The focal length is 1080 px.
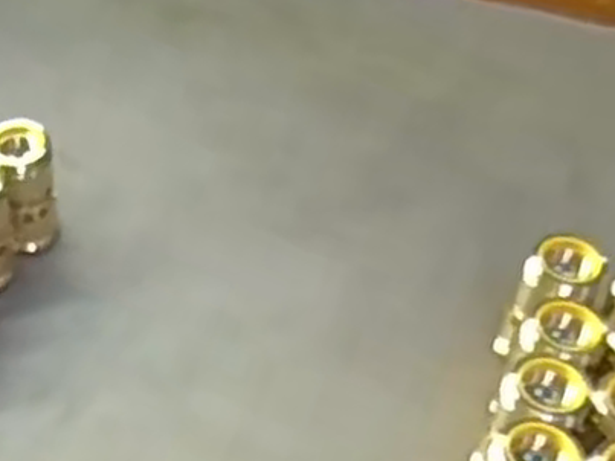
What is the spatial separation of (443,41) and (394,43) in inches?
1.04

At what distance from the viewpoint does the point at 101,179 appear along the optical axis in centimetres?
55.9

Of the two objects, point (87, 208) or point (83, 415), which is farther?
point (87, 208)

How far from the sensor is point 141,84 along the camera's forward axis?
0.610 metres

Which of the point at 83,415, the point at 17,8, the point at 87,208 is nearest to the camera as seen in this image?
the point at 83,415

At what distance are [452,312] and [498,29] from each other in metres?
0.200

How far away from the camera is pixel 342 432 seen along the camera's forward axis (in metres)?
0.471

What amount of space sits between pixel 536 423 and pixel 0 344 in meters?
0.238

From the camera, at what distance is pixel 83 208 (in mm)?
543

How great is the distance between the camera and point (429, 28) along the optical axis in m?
0.635

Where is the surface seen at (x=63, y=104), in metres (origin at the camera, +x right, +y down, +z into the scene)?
(-0.136, -0.070, 0.595)

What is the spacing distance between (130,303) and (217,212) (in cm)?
7.0

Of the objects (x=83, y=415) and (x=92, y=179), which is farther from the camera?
(x=92, y=179)

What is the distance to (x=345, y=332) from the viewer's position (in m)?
0.503

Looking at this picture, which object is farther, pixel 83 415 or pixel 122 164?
pixel 122 164

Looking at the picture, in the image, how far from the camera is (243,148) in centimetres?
57.6

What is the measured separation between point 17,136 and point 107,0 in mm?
184

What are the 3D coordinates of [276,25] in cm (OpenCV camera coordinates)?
(-2.0, -11.7, 63.7)

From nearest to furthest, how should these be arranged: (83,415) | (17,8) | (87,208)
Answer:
(83,415), (87,208), (17,8)

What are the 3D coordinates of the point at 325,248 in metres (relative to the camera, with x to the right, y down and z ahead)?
(0.007, 0.009, 0.535)

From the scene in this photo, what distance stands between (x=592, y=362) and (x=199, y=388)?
16.1 centimetres

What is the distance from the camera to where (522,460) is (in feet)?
1.349

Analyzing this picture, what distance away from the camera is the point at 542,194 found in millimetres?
573
